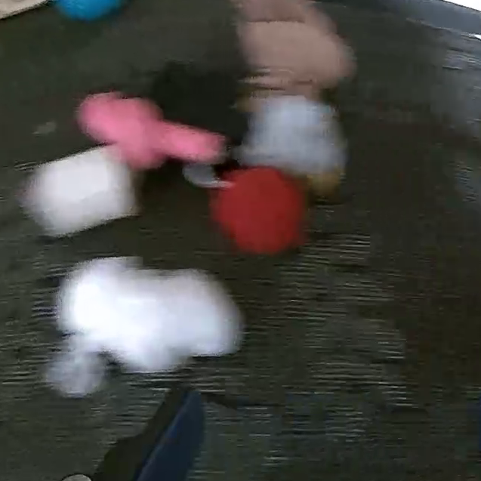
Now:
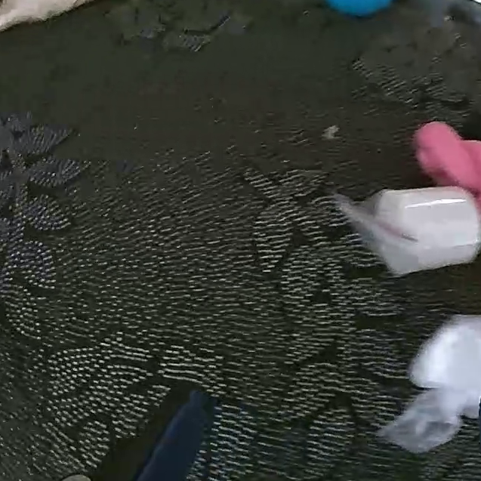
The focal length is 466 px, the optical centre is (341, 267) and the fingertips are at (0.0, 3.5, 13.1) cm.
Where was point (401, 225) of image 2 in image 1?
[46, 191]
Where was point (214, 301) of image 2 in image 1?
out of view
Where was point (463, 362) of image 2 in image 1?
[87, 304]
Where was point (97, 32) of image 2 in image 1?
out of view
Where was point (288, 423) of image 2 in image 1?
out of view
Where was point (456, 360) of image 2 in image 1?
[81, 303]
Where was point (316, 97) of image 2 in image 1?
[45, 100]
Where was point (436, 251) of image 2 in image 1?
[72, 208]
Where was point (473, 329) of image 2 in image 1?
[95, 273]
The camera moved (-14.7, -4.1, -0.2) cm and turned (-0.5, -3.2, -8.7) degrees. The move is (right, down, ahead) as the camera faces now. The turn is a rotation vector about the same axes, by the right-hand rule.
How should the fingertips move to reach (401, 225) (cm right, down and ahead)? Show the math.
Same point in image 1: (46, 191)
Lens distortion: too large to triangulate
Depth by eye: about 19.4 cm
Right of the camera = (x - centre x) * depth / focal length = (401 - 341) * 19.4 / 466 = 2.5 cm
Down from the camera = (y - centre y) * depth / focal length = (225 - 267) * 19.4 / 466 = -1.7 cm
Offset = (right, down, depth) - fingertips = (2.5, -1.7, 19.4) - (0.0, 3.5, 13.1) = (2.5, -5.2, 6.3) cm
Is that point where the fingertips would close? no
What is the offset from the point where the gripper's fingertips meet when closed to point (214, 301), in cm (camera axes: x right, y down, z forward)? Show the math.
Same point in image 1: out of view, so can't triangulate
Depth by eye: about 19.7 cm
Right of the camera = (x - centre x) * depth / focal length = (214 - 341) * 19.7 / 466 = -5.4 cm
Down from the camera = (y - centre y) * depth / focal length = (301 - 267) * 19.7 / 466 = 1.4 cm
Offset = (right, down, depth) - fingertips = (-5.4, 1.4, 19.7) - (0.0, 3.5, 13.1) = (-5.4, -2.1, 6.6) cm
Is that point where the fingertips would close? no
